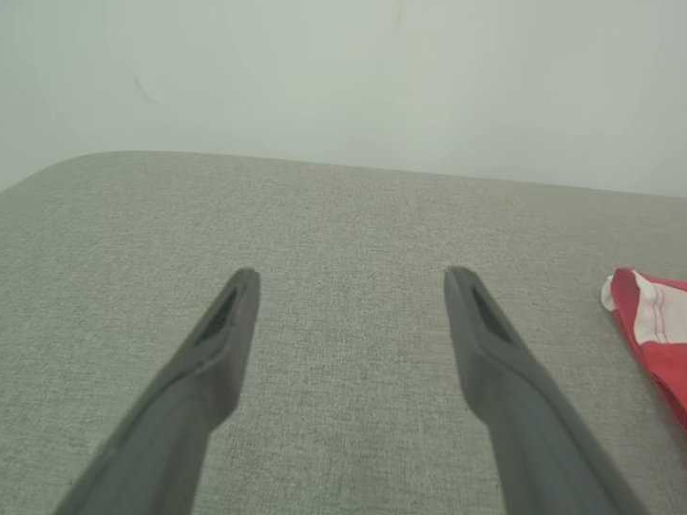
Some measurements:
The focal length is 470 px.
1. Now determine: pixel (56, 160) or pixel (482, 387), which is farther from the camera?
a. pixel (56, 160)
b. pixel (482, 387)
a. pixel (56, 160)
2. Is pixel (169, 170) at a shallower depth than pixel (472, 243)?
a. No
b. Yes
a. No
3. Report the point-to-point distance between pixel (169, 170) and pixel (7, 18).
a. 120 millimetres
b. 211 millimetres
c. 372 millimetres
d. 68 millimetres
c. 372 millimetres
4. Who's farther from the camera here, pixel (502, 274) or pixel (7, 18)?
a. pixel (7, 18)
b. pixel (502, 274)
a. pixel (7, 18)
